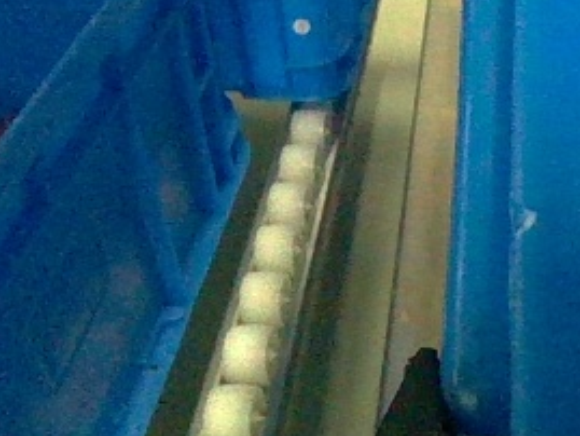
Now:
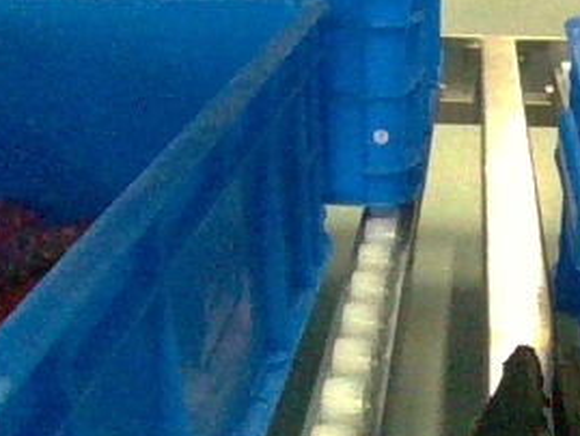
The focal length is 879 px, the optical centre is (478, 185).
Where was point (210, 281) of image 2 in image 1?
[51, 304]
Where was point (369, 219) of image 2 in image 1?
[297, 111]
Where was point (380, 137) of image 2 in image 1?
[300, 27]
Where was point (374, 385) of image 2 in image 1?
[284, 326]
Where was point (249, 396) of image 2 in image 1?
[139, 364]
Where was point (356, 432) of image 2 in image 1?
[258, 392]
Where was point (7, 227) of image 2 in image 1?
out of view
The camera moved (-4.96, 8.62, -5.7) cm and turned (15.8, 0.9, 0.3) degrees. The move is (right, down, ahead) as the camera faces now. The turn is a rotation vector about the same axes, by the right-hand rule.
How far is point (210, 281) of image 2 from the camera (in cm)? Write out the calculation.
Match in image 1: (51, 304)
Lens distortion: small
With the camera's turn undone = (51, 304) rotated by (-15.8, -0.9, -0.3) degrees = (-1, 572)
Disparity in y = 572 − 281 = 291 px
Pixels from centre = 572 − 185 = 387 px
Depth = (focal length × move down − pixels from centre × move ahead) / disparity = (879 × 8.62 − 387 × (-5.7)) / 291 = (7576.98 − (-2205.9)) / 291 = 9782.88 / 291 = 33.6 cm
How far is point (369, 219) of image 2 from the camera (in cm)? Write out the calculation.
Match in image 1: (297, 111)
Lens distortion: small
With the camera's turn undone = (297, 111) rotated by (-15.8, -0.9, -0.3) degrees = (280, 357)
Disparity in y = 357 − 219 = 138 px
Pixels from centre = 357 − 185 = 172 px
Depth = (focal length × move down − pixels from centre × move ahead) / disparity = (879 × 8.62 − 172 × (-5.7)) / 138 = (7576.98 − (-980.4)) / 138 = 8557.38 / 138 = 62.0 cm
